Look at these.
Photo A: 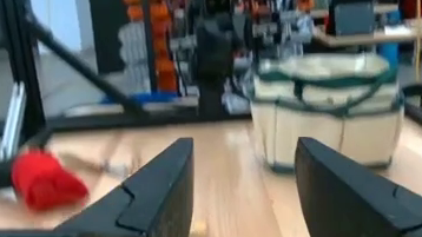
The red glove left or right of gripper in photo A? left
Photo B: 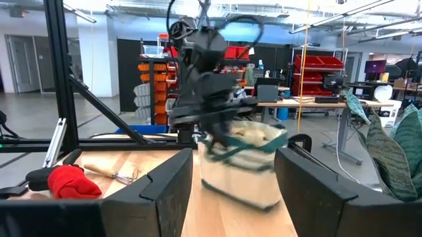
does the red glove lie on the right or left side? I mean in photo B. left
